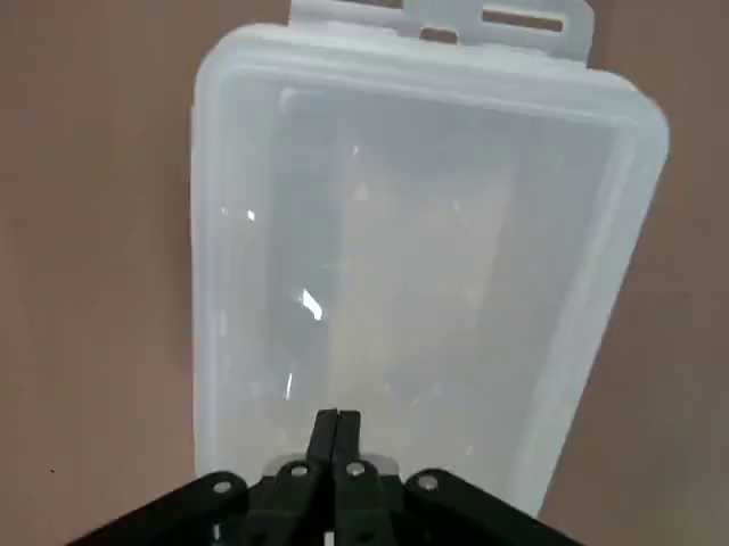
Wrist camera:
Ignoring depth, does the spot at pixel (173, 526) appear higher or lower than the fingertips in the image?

lower

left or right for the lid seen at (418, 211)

right

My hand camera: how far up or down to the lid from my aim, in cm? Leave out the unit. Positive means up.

7.9

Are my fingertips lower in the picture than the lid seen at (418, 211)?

yes

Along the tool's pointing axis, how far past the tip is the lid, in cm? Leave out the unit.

10.8

